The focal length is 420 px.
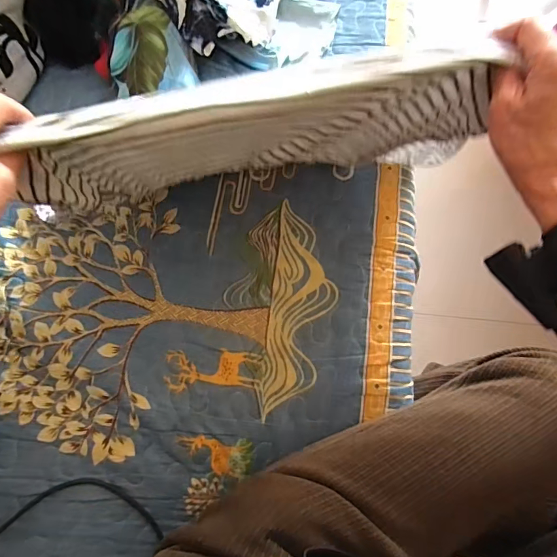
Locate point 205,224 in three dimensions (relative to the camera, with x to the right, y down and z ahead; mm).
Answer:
(-87, -64, 495)

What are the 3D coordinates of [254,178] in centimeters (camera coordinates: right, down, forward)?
(-3.0, -12.4, 51.5)

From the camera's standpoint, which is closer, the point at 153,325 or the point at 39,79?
the point at 153,325

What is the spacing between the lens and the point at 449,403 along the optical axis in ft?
1.287

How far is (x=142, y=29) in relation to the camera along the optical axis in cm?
51.3

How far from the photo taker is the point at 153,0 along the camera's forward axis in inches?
20.23

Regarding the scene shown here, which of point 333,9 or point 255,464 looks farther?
point 333,9

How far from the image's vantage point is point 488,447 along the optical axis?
0.359 m

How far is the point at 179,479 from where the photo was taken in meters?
0.441

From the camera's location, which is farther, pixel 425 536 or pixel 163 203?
pixel 163 203

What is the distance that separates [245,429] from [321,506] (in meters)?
0.136

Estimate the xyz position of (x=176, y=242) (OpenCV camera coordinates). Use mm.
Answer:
(-120, -42, 488)

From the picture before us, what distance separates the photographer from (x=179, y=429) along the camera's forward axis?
1.453ft

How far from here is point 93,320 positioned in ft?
1.519

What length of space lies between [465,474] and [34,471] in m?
0.415

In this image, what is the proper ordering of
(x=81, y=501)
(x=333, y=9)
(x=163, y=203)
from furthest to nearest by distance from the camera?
(x=333, y=9) → (x=163, y=203) → (x=81, y=501)

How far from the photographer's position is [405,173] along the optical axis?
521mm

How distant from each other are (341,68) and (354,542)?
373mm

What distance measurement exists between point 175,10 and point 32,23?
184 mm

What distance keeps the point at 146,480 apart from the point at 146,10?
21.59 inches

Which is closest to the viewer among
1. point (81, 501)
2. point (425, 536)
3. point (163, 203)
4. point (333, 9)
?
point (425, 536)

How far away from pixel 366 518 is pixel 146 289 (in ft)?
1.040

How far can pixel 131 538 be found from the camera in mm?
430
